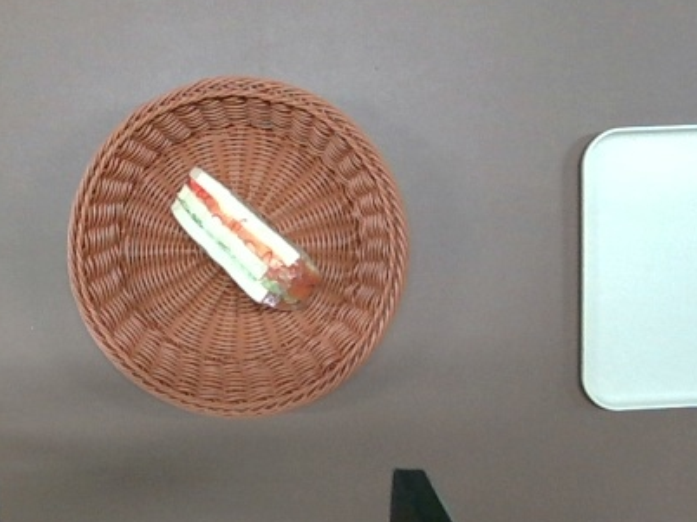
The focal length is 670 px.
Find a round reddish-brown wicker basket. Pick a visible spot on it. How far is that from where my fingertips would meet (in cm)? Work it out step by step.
Where the fingertips would meet: at (199, 479), depth ≈ 16.3 cm
Round reddish-brown wicker basket: at (162, 307), depth ≈ 62.9 cm
Forward = object depth - fingertip depth = 62.9 - 16.3 = 46.6 cm
Right of the fingertips ≈ -6.9 cm
Down from the fingertips ≈ -1.2 cm
Distance = √(forward² + right² + down²) = √(46.6² + (-6.9)² + (-1.2)²) = 47.1 cm
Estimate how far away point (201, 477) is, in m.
0.65
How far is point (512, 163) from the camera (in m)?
0.62
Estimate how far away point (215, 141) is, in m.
0.61
